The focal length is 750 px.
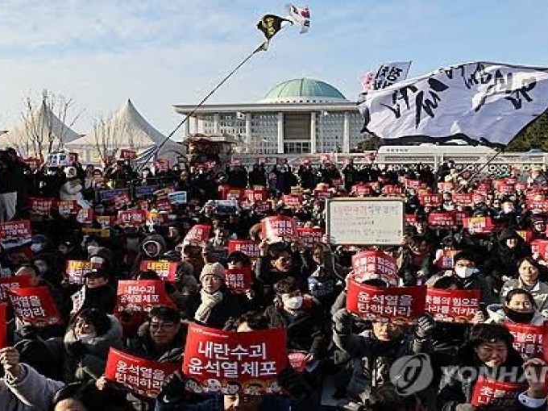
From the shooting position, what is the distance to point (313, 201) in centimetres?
1511

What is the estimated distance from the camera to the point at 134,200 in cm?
1479

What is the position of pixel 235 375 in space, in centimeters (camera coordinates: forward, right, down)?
(360, -18, 82)

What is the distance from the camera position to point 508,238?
8.53 meters

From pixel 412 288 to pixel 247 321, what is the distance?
1.07 meters

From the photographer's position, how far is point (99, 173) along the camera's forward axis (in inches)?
744

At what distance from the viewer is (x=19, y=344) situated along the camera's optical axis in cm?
444

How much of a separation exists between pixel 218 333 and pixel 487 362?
1.51 m

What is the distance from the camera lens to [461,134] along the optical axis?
8.28m

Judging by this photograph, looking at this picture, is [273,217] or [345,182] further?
[345,182]

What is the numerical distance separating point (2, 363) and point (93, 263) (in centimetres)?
283

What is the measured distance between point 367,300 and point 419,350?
1.43 feet

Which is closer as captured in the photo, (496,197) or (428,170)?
(496,197)

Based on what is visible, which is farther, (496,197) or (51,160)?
(51,160)

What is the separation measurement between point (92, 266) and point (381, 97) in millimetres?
3904

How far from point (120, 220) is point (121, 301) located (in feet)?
18.5

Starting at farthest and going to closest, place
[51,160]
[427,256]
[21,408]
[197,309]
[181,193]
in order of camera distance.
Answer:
[51,160]
[181,193]
[427,256]
[197,309]
[21,408]

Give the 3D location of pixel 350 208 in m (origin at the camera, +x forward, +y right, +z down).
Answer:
(7.62, 0.79, 0.03)

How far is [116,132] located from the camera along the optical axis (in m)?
46.0

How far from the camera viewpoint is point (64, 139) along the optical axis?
4558 cm

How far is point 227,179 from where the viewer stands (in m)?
21.8

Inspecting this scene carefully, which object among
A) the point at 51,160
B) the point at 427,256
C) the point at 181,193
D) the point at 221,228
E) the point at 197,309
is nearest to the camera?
the point at 197,309

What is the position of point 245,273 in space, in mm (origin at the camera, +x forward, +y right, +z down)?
(6546, -250, 596)
